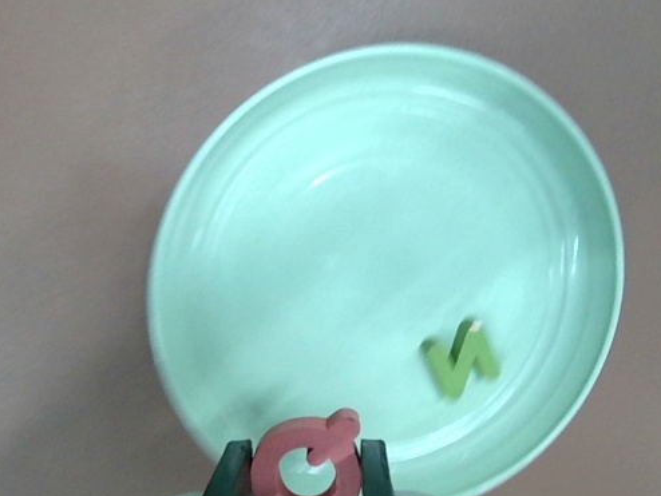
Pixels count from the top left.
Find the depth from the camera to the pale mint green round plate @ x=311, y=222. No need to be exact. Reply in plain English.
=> The depth is 22 centimetres.
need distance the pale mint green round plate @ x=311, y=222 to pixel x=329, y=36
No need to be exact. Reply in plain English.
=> I get 8 centimetres.
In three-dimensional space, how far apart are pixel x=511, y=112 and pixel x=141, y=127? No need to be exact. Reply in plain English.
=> They're about 15 centimetres apart.
